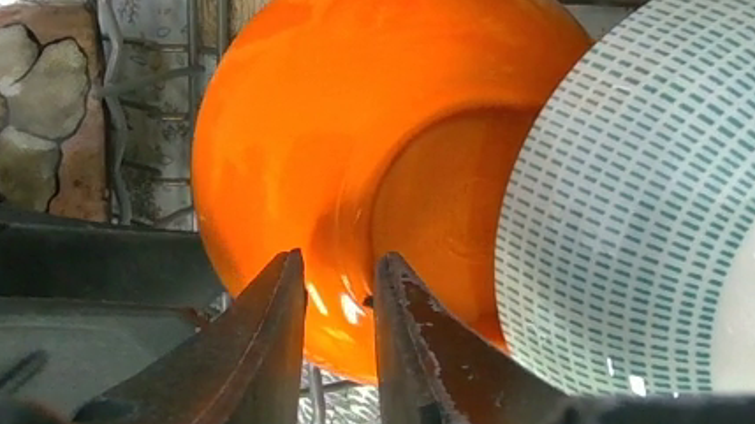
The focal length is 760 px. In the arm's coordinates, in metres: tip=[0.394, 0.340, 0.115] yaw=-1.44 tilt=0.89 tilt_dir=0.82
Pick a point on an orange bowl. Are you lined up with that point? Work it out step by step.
Orange bowl: at (393, 69)
Where the gripper would land if lowered vertically: (368, 254)
Offset right in the picture ≈ -0.003 m
Offset up in the picture ≈ 0.037 m
Picture right, in the arm's axes = (cos(yaw), sin(yaw)) = (cos(-1.44), sin(-1.44)) = (0.130, -0.991)
Picture up, in the arm's axes = (-sin(yaw), cos(yaw)) = (0.991, 0.130)
Move = offset right * picture right + offset up * picture up = -0.003 * (0.130, -0.991) + 0.037 * (0.991, 0.130) = (0.036, 0.008) m
Target = tip + move = (0.394, 0.340) + (0.036, 0.008) = (0.430, 0.348) m
Distance to move = sqrt(0.036^2 + 0.008^2) = 0.037 m
Lined up (within 0.02 m)? 0.037 >= 0.02, so no
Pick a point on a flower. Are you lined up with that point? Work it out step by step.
Flower: at (14, 85)
Where the gripper would land if lowered vertically: (368, 254)
Offset right in the picture ≈ -0.156 m
Offset up in the picture ≈ 0.024 m
Picture right, in the arm's axes = (cos(yaw), sin(yaw)) = (cos(-1.44), sin(-1.44)) = (0.130, -0.991)
Picture up, in the arm's axes = (-sin(yaw), cos(yaw)) = (0.991, 0.130)
Move = offset right * picture right + offset up * picture up = -0.156 * (0.130, -0.991) + 0.024 * (0.991, 0.130) = (0.004, 0.158) m
Target = tip + move = (0.394, 0.340) + (0.004, 0.158) = (0.398, 0.498) m
Distance to move = sqrt(0.004^2 + 0.158^2) = 0.158 m
Lined up (within 0.02 m)? 0.158 >= 0.02, so no
